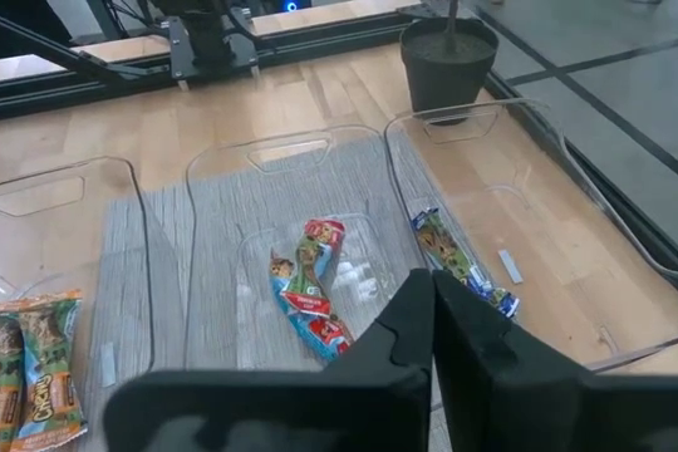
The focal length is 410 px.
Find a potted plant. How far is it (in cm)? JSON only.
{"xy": [450, 44], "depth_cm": 50.7}
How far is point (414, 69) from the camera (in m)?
0.491
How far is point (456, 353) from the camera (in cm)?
7.7
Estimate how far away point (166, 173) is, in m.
0.491
